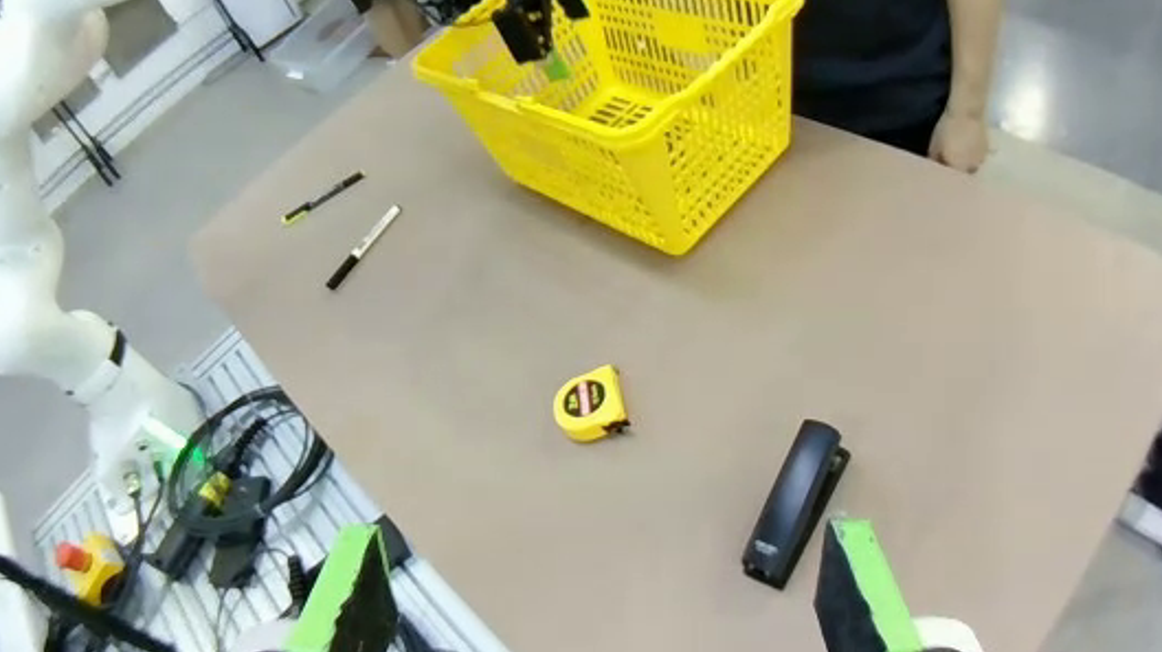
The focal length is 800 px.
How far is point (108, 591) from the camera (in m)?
0.867
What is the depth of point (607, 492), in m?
0.629
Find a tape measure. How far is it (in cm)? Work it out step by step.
Pixel: (594, 405)
Edges: (554, 418), (623, 395)
Size in pixels = √((623 − 554)² + (418 − 395)²) = 73 px
Actual size ≈ 6.2 cm
Distance = focal length × actual size / size in pixels = 800 × 6.2 / 73 = 67.9 cm
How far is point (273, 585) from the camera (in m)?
0.840
